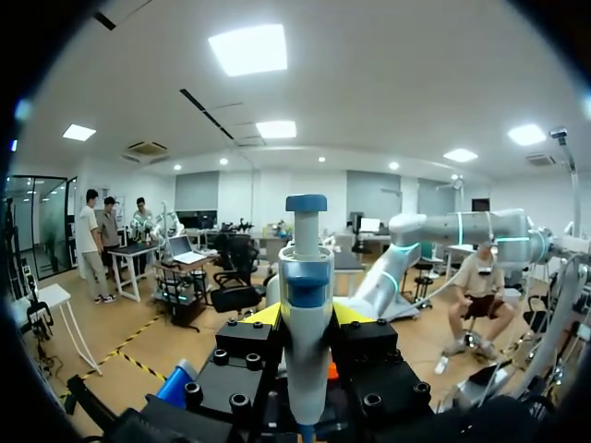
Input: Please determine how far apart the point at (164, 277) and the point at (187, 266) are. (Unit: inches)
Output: 12.4
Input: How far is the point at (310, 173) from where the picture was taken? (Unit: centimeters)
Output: 521.8
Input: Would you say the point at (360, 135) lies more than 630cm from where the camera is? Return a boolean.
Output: false
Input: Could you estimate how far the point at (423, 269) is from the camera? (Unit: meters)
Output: 2.459
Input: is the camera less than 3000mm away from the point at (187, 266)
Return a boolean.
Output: true
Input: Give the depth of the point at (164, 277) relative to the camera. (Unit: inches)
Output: 64.5
